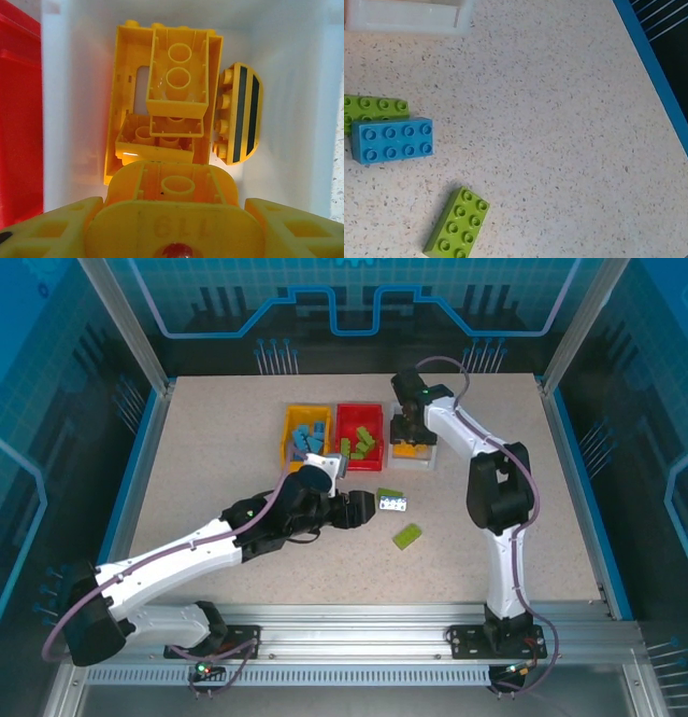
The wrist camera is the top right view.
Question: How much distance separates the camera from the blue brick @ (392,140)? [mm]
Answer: Relative to the camera, the blue brick @ (392,140) sits at a depth of 304 millimetres.

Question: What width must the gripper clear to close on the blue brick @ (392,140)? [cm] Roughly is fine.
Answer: Edge to edge, the blue brick @ (392,140) spans 3 centimetres.

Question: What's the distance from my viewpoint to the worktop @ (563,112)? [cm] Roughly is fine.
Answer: The distance between the lens and the worktop @ (563,112) is 46 centimetres.

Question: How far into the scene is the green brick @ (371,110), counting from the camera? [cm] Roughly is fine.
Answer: Relative to the camera, the green brick @ (371,110) sits at a depth of 32 centimetres.

